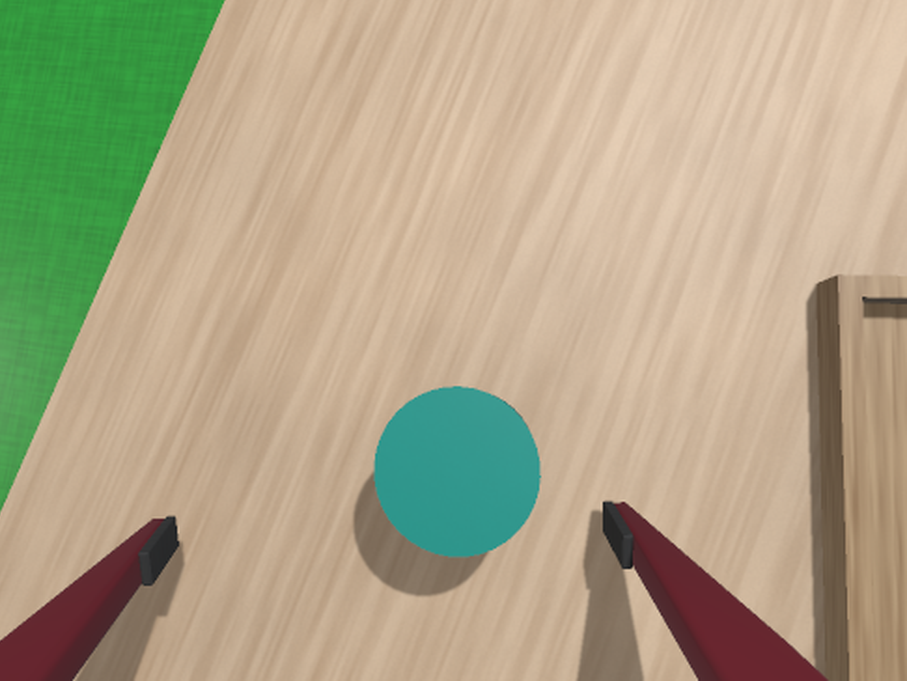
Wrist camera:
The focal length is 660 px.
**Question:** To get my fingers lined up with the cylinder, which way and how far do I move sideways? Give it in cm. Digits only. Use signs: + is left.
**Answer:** -1.5

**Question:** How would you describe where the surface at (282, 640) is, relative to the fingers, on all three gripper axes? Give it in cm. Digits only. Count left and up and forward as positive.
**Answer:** 2.9, -3.7, 0.6

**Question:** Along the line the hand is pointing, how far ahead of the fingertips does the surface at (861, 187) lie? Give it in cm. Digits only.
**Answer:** 2.3

